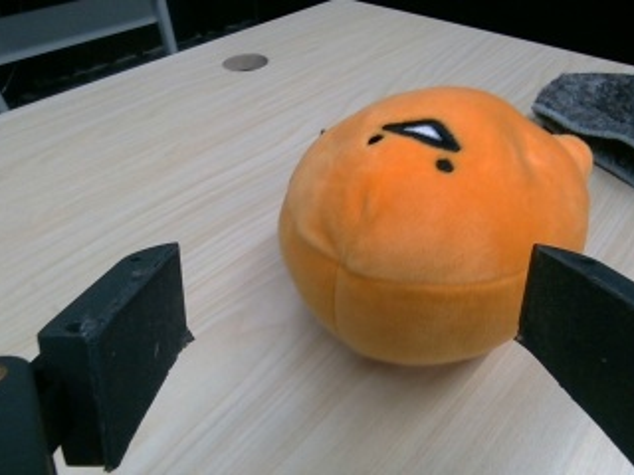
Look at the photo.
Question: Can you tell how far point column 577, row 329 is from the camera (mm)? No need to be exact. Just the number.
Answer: 83

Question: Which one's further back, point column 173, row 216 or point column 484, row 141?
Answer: point column 173, row 216

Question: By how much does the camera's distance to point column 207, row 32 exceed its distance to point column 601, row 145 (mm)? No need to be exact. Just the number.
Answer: 1845

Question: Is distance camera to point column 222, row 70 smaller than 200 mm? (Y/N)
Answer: N

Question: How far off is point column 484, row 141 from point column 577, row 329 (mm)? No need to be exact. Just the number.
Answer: 82

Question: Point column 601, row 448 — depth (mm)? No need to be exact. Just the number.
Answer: 172

